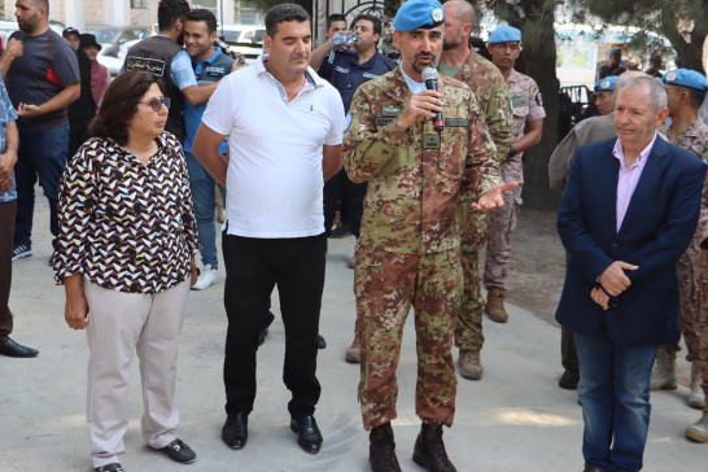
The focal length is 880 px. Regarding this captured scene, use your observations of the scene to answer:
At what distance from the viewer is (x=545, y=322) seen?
632 cm

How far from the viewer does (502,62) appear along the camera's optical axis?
607 centimetres

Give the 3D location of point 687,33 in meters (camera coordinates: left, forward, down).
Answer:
(-2.80, 7.40, -1.70)

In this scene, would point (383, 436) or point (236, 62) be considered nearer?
point (383, 436)

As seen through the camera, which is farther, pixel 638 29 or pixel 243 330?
pixel 638 29

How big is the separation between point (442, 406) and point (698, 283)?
1.60m

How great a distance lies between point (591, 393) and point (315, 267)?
130 cm

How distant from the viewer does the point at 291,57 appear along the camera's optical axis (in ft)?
12.3

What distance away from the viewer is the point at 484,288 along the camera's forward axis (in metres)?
6.87

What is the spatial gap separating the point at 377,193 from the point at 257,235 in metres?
0.55

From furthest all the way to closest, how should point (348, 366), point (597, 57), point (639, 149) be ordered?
point (597, 57) → point (348, 366) → point (639, 149)

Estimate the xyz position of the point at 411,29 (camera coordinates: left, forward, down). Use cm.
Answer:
(-23, 351, -83)

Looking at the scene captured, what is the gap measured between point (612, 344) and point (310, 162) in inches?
58.8

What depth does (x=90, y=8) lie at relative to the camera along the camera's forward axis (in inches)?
1743

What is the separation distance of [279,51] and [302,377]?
4.81 ft

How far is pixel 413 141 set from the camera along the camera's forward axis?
3591mm

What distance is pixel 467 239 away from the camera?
474 cm

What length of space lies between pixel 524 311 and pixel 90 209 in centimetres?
390

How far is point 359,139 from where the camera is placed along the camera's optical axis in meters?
3.56

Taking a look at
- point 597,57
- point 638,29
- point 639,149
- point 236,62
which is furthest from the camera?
point 597,57

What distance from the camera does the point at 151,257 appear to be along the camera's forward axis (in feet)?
11.6

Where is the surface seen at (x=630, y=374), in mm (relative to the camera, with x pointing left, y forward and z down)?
(-1137, 3634, 567)

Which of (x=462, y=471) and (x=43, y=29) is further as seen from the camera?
(x=43, y=29)
